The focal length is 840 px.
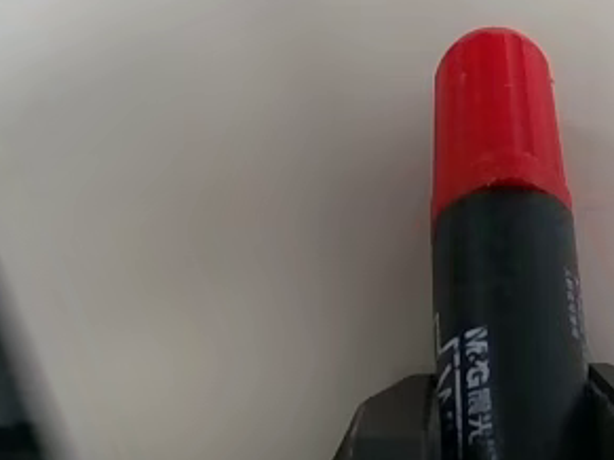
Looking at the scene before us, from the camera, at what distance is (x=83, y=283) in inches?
4.83

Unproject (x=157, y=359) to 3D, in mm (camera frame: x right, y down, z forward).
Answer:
(-20, 17, 113)

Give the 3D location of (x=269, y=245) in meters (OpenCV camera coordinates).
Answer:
(-0.005, 0.002, 0.122)

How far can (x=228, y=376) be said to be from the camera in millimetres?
110

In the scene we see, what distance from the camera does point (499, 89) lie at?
107 mm

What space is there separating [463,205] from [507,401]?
0.090 feet

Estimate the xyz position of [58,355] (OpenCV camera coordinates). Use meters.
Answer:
(-0.033, 0.017, 0.116)

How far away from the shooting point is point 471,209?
0.097 metres

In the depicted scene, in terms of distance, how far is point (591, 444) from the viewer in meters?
0.077

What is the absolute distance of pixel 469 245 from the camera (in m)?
0.094

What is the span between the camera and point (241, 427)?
4.14 inches

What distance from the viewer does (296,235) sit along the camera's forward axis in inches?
4.81

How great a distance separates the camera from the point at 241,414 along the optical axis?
0.107m

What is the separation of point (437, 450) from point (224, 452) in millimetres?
38

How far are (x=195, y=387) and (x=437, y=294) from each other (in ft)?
0.116
